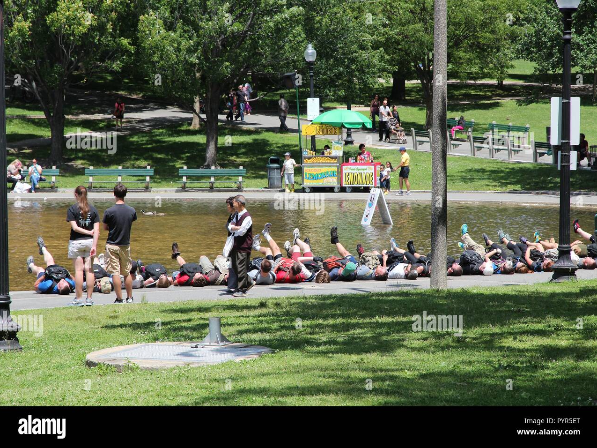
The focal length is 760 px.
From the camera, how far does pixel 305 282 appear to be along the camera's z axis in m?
13.7

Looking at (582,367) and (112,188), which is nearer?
(582,367)

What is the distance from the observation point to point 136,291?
1310 centimetres

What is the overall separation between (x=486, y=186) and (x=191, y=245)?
14.9 metres

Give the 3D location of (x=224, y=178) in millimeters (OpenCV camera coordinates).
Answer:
(-3148, -1942, 32253)

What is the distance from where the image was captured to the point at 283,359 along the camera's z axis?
7.30 meters

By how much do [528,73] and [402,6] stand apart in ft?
95.4

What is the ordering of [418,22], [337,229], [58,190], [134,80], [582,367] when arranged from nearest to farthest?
[582,367], [337,229], [58,190], [418,22], [134,80]

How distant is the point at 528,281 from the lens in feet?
43.6

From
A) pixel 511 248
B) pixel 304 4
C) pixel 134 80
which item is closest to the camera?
pixel 511 248

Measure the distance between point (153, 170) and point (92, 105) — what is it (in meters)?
17.9

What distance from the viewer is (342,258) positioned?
14.2m

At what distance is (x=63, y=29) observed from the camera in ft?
102

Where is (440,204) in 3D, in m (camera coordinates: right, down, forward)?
(2.15, -0.30, 11.44)

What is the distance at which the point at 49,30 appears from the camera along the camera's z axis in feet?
105

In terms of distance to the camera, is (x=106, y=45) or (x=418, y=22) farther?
(x=418, y=22)

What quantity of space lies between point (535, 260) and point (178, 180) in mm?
20478

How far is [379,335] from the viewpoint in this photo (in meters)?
8.34

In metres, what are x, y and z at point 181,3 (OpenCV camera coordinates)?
(-4.95, -9.31, 32.04)

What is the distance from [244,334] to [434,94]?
190 inches

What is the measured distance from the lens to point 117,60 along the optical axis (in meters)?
33.9

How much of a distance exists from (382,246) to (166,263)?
492 centimetres

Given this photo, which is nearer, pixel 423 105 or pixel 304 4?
pixel 304 4
